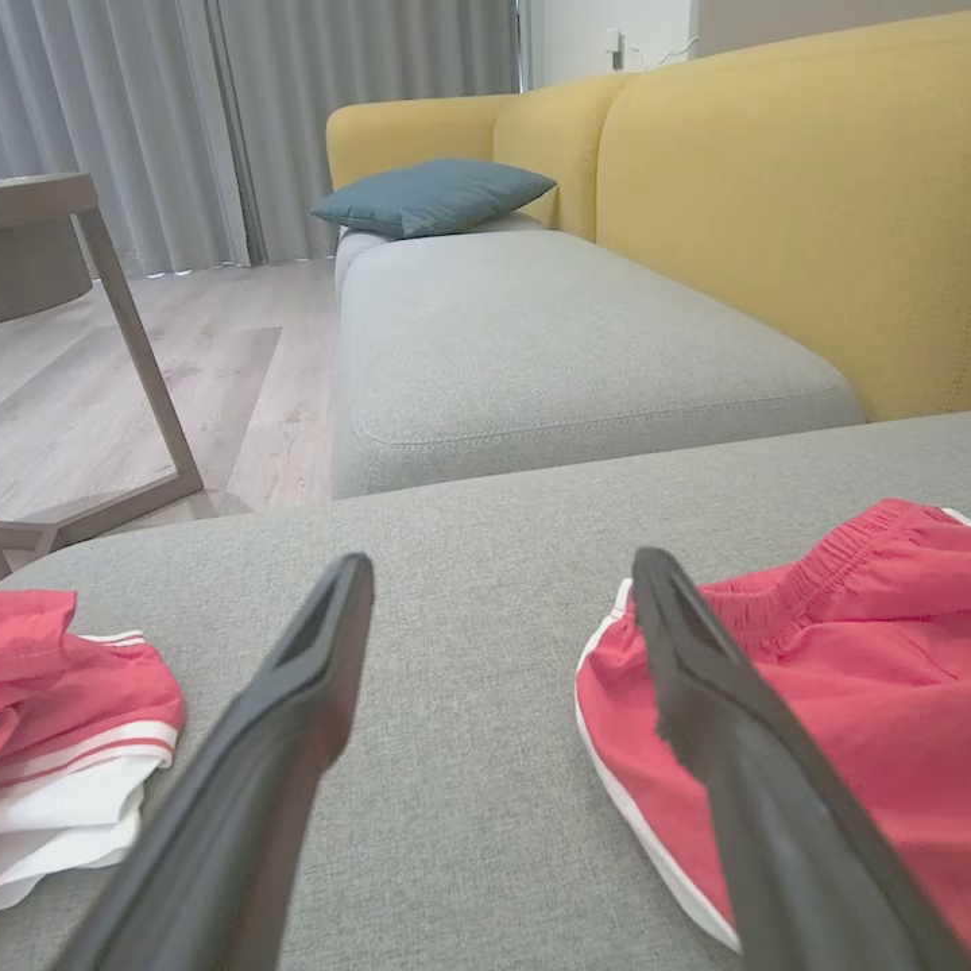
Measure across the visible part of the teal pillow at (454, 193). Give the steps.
Physical size ≈ 62.9 cm
Endpoints: (318, 217), (549, 178)
Size in the image = sqrt((549 - 318)^2 + (217 - 178)^2) = 234 px
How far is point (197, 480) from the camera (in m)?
1.254
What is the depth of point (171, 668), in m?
0.313
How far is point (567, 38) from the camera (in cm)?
252.2
